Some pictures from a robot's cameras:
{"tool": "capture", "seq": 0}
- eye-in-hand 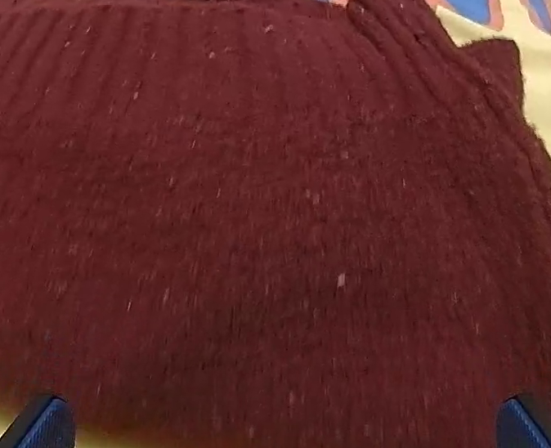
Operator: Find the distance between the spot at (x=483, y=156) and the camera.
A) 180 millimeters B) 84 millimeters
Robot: A
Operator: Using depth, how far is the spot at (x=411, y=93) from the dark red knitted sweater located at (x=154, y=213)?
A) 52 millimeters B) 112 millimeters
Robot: B
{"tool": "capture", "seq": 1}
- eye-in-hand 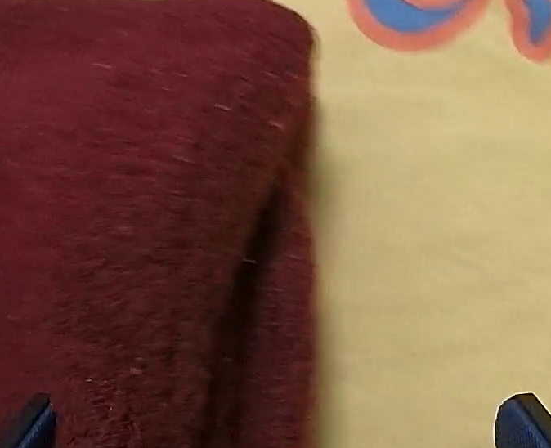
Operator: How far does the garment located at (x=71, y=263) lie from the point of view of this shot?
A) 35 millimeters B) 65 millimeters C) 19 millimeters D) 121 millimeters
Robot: D
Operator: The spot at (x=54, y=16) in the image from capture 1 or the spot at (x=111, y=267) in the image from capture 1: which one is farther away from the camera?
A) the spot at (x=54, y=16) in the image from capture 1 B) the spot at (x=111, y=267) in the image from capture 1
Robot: A
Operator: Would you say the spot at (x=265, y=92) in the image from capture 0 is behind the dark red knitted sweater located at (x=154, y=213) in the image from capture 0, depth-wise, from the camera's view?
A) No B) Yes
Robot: B
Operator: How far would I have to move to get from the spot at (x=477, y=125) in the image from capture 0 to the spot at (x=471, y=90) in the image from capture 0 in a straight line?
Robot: 22 millimeters
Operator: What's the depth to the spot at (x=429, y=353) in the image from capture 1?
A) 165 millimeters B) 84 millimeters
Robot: A
